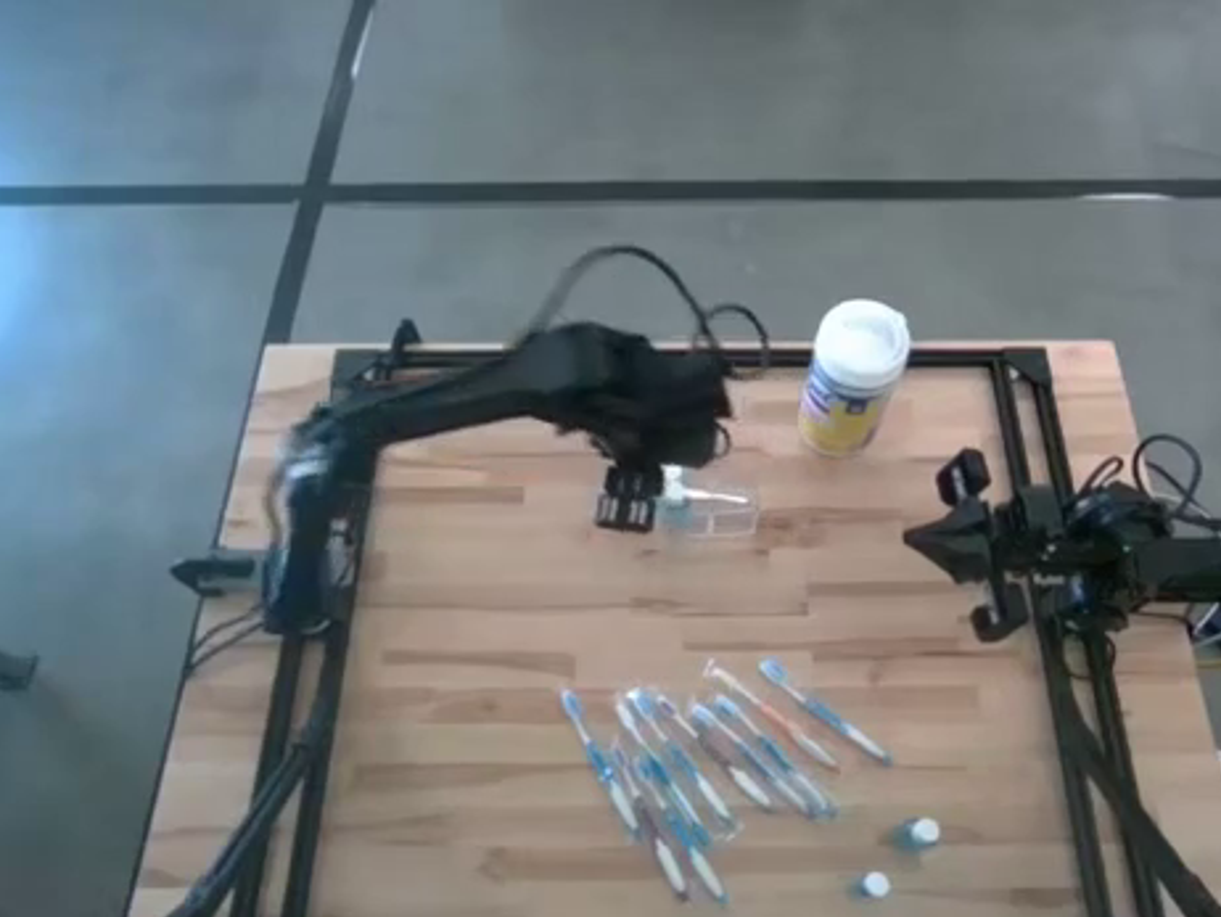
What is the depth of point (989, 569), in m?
0.805
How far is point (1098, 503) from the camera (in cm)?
78.9
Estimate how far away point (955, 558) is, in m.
0.825
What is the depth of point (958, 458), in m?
0.863
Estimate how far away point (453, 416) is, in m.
0.668
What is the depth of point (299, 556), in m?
0.836
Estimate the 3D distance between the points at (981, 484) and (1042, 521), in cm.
9.3
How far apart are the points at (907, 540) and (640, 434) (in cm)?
27.6
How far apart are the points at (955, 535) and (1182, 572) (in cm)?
22.9
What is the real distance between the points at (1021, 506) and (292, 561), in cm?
71.2
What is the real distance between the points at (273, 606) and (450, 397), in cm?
40.2
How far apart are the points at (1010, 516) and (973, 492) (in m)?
0.052
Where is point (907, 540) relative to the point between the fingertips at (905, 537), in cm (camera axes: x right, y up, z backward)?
0.2, -0.2, 0.4
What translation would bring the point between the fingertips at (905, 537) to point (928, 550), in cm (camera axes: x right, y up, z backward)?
2.4, -1.3, -0.4
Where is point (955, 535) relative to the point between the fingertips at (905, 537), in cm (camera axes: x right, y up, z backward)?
5.6, 0.1, -2.2
